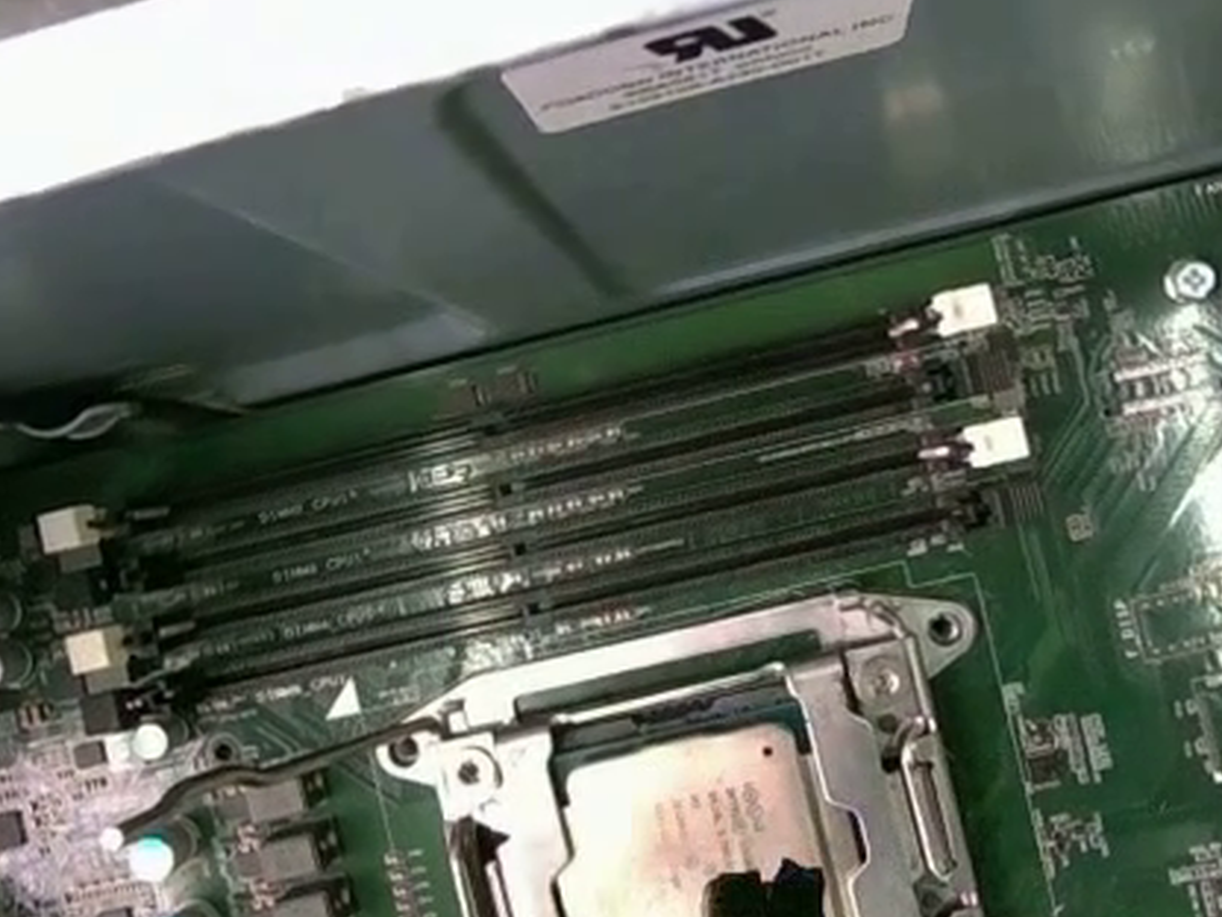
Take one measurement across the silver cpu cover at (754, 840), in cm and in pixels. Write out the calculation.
Physical size ~ 8.2 cm
Edges: (462, 909), (951, 795)
Size in the image = sqrt((951 - 462)**2 + (909 - 795)**2) = 502 px
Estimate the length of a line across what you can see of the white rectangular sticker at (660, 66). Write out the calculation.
Physical size ~ 3.0 cm
Edges: (521, 103), (911, 1)
Size in the image = sqrt((911 - 521)**2 + (103 - 1)**2) = 403 px
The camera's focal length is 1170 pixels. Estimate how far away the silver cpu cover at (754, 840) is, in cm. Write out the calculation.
Depth = focal length * physical size / size in the image = 1170 * 8.2 / 502 = 19.1 cm
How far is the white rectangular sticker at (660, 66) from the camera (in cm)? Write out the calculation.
Depth = focal length * physical size / size in the image = 1170 * 3.0 / 403 = 8.7 cm
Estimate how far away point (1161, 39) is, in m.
0.113
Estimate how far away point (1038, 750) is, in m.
0.192
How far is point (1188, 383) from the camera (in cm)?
19.0
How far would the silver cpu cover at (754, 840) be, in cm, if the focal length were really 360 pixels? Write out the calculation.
Depth = focal length * physical size / size in the image = 360 * 8.2 / 502 = 5.9 cm
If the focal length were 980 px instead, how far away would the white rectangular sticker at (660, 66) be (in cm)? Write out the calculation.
Depth = focal length * physical size / size in the image = 980 * 3.0 / 403 = 7.3 cm
